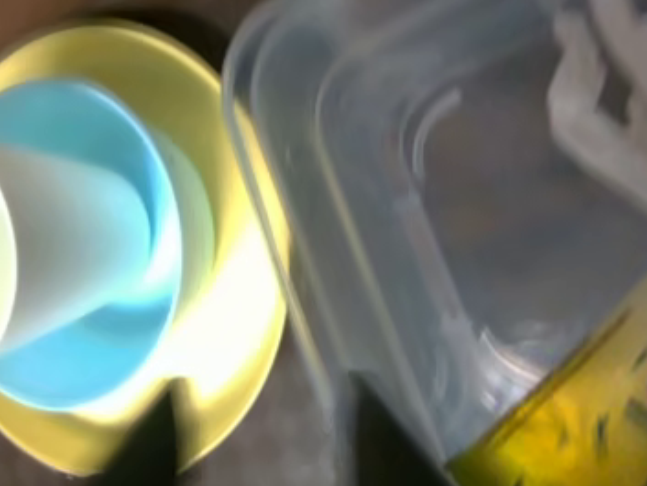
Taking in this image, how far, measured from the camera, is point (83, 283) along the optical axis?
19.4 centimetres

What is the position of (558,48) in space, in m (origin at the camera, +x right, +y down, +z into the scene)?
(0.073, -0.061, 0.191)

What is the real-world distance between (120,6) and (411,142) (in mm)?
139

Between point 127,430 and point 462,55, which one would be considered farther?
point 127,430

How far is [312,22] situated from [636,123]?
0.375 feet

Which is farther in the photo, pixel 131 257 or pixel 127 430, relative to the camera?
pixel 127 430

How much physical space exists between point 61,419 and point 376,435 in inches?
9.11

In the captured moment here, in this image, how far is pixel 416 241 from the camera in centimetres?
20.9

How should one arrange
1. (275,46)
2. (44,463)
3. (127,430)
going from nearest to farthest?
(275,46) → (127,430) → (44,463)

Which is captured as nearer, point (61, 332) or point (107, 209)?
point (107, 209)

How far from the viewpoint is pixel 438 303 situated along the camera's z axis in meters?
0.209

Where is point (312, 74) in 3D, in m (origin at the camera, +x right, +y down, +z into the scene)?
(-0.003, -0.039, 0.135)

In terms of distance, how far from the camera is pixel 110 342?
0.729 feet

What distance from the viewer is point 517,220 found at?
0.201 metres

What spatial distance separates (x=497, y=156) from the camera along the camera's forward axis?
7.88 inches

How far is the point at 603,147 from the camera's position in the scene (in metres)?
0.190

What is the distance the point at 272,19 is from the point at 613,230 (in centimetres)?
13.2

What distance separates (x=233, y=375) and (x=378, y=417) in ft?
0.530

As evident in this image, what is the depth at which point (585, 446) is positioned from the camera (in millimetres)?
133

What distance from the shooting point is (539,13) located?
0.620 feet

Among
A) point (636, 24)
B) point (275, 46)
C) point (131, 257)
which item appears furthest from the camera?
point (131, 257)

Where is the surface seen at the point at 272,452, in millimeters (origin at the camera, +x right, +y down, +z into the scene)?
(-21, 82, 237)

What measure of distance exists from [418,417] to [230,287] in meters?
0.083
